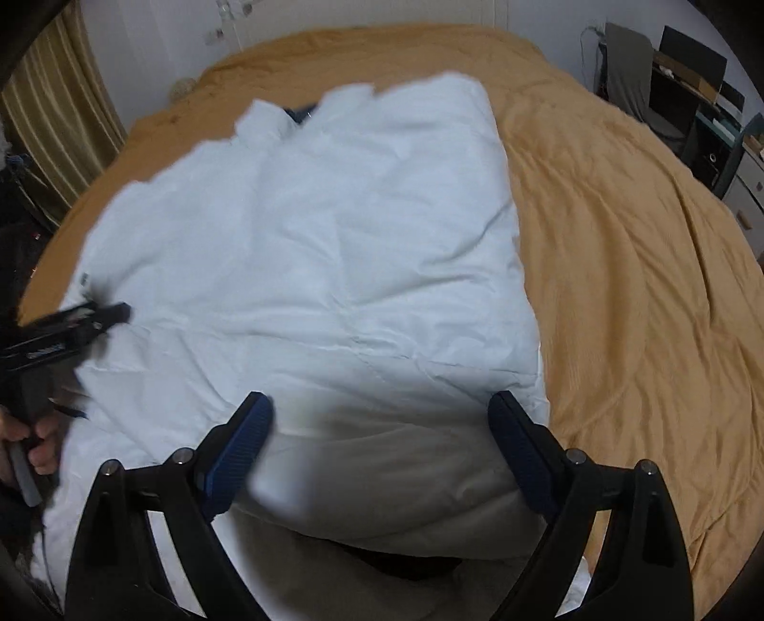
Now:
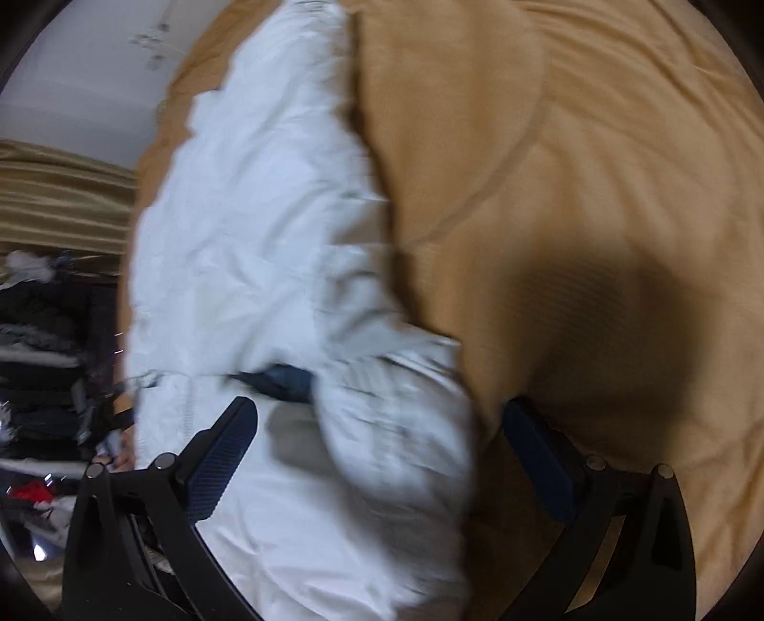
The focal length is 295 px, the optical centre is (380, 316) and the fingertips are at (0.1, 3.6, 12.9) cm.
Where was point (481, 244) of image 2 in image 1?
[604, 451]
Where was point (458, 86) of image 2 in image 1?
[597, 313]
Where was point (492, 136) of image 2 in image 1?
[619, 375]
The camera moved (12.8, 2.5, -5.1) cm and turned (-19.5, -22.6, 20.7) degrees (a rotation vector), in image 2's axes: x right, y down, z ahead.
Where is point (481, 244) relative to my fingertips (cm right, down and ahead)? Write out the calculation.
Same point in image 1: (604, 451)
Lens distortion: too large to triangulate
Estimated depth ≈ 11.3 cm
Right of the camera ≈ 4.1 cm
Down from the camera ≈ -2.9 cm
From the fingertips = (right, down, depth) - fingertips = (4.1, -2.9, 11.3) - (0.1, 3.6, 12.9) = (4.0, -6.5, -1.6) cm
Is that point where the fingertips would close? no
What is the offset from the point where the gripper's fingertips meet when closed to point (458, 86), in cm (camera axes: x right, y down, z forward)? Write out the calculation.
Same point in image 1: (597, 313)
Lens distortion: too large to triangulate
Estimated depth ≈ 11.7 cm
Right of the camera ≈ 4.1 cm
Down from the camera ≈ -12.2 cm
From the fingertips = (right, down, depth) - fingertips = (4.1, -12.2, 11.7) - (0.1, 3.6, 12.9) = (4.0, -15.8, -1.2) cm
Is that point where the fingertips would close? no
